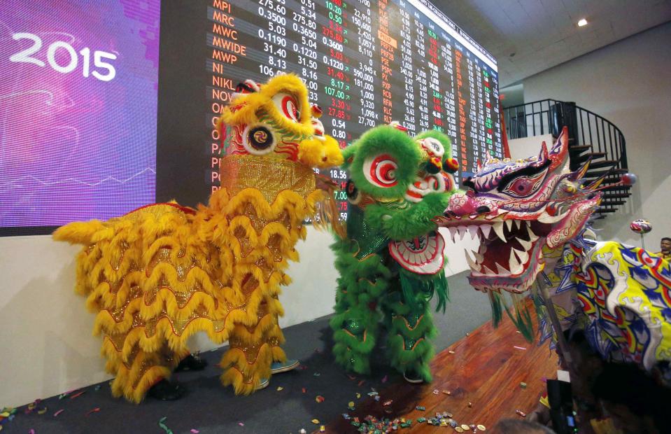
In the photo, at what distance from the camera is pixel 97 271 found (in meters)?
1.22

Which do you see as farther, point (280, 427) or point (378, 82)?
point (378, 82)

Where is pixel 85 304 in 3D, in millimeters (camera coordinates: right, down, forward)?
(-1136, 395, 1465)

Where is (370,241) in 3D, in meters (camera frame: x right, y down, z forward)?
(0.16, 0.11, 1.51)

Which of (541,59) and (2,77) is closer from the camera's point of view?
(2,77)

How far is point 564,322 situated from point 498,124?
16.7ft

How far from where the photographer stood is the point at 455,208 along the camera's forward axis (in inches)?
39.3

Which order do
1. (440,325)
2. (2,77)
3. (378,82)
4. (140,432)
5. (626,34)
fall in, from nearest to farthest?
(140,432), (2,77), (440,325), (378,82), (626,34)

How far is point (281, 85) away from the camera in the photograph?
1.30m

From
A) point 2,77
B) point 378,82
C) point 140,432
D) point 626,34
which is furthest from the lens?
point 626,34

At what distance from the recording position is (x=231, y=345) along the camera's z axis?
135 cm

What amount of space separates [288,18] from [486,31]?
13.2 ft

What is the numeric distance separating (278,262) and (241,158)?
452 mm

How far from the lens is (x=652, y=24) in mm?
5613

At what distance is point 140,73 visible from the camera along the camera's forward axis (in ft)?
5.74

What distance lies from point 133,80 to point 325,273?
1721 mm

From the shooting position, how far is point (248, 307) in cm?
126

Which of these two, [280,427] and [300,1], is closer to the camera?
[280,427]

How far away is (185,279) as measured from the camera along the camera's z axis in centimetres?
120

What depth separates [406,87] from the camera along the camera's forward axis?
3521 millimetres

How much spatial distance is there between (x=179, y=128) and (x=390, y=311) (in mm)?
1558

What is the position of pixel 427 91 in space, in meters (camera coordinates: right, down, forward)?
(1.10, -1.50, 3.86)

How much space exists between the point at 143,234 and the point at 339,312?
3.17 ft
